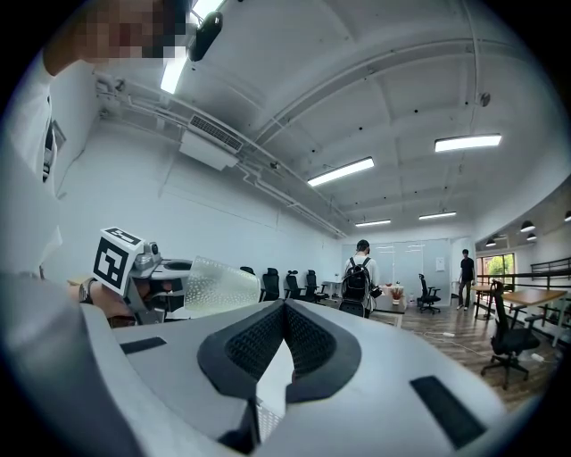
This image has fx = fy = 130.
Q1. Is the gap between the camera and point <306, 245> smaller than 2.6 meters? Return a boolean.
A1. false

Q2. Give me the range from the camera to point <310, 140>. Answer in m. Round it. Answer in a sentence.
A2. Point <310, 140> is at a depth of 2.3 meters.

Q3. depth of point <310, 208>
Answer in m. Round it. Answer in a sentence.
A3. In camera coordinates, point <310, 208> has a depth of 4.3 meters.

